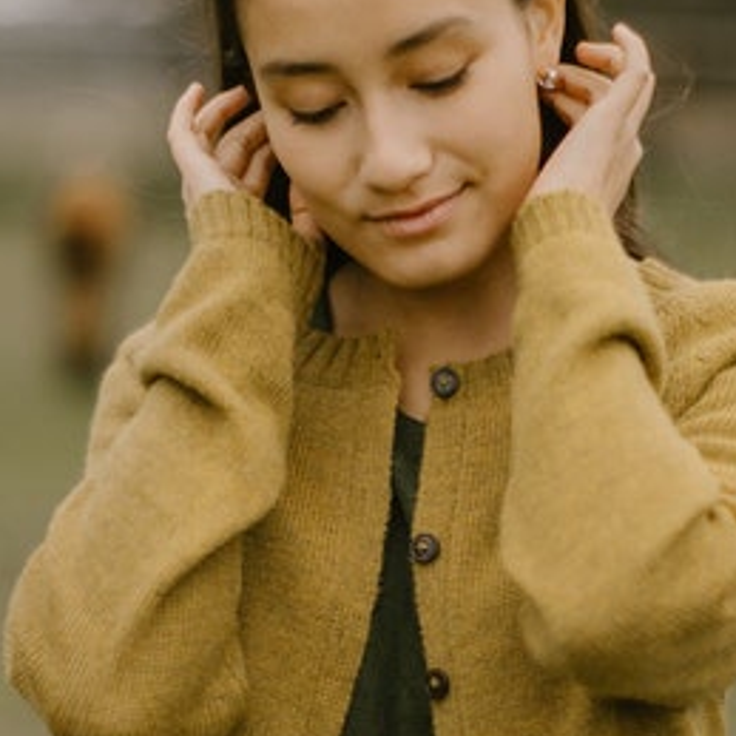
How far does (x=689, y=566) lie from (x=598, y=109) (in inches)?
18.9

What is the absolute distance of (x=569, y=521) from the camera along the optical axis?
1.75m

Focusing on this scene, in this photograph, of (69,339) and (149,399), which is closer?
(149,399)

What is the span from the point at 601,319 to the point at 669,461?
14cm

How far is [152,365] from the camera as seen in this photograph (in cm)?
195

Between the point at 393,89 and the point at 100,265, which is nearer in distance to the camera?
the point at 393,89

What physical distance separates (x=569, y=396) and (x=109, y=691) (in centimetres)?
45

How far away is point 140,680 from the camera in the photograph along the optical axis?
1.83m

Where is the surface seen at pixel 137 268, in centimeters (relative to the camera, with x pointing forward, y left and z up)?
(1824, 187, 80)

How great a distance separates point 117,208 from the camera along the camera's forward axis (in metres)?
14.0

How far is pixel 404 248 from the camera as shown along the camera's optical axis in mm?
1932

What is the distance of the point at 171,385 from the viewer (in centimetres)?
194

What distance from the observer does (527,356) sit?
1.85 m

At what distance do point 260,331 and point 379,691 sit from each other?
332mm

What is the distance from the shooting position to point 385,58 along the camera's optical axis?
1.89m

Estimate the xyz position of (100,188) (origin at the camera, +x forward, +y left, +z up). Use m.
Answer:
(14.21, 1.68, 1.12)

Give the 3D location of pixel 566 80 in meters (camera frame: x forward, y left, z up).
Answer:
(2.08, -0.18, 0.26)

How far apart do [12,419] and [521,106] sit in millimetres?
10774

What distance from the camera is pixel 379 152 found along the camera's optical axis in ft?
6.15

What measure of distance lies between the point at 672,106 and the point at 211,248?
53 centimetres
